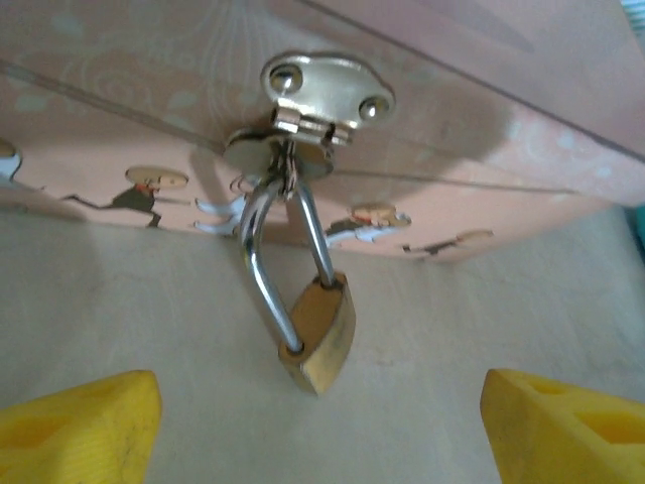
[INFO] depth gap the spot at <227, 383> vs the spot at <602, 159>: 2.2 centimetres
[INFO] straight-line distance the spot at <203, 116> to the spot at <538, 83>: 6.6 centimetres
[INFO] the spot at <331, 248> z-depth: 14.6 centimetres
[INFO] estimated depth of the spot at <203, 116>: 6.7 centimetres
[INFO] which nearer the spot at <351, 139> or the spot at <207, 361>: the spot at <351, 139>
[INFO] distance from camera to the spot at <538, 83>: 7.9 centimetres
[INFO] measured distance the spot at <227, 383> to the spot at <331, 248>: 5.9 centimetres
